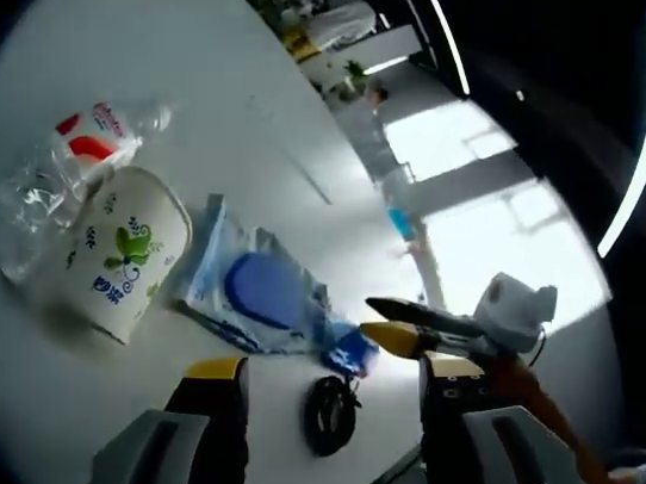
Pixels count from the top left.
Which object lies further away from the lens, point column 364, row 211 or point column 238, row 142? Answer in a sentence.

I think point column 364, row 211.

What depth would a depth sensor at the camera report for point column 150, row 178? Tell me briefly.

Around 0.11 m.

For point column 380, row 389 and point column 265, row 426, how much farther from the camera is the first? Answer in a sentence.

The gap is 0.27 m.

